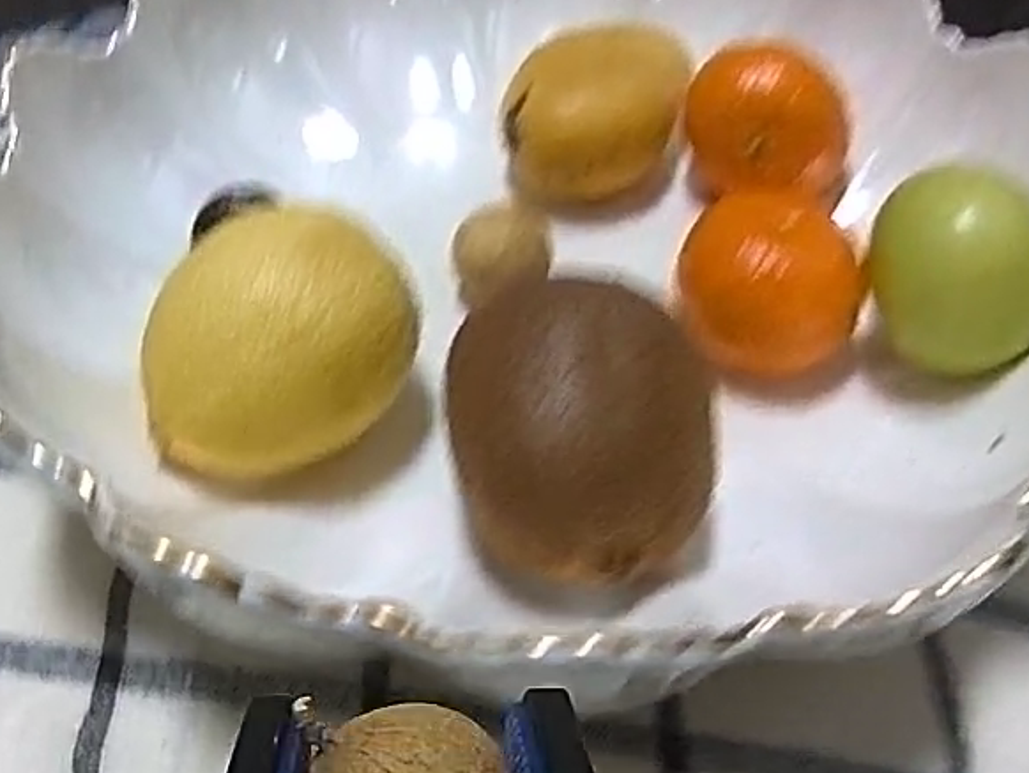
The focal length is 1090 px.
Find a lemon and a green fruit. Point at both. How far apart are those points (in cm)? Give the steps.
Lemon: at (278, 344), depth ~ 21.2 cm
Green fruit: at (964, 267), depth ~ 21.2 cm
Offset in the image plane ~ 14.7 cm
Depth offset = 21.2 - 21.2 = 0.0 cm
Total distance = sqrt(offset in the image plane**2 + depth offset**2) = sqrt(14.7**2 + 0.0**2) = 14.7 cm
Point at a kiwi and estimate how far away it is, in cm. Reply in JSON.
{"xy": [579, 427], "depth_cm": 19.5}
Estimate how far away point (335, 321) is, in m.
0.214
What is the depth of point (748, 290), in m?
0.238
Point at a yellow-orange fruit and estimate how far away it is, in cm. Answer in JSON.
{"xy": [596, 114], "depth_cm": 28.1}
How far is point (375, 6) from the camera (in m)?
0.328
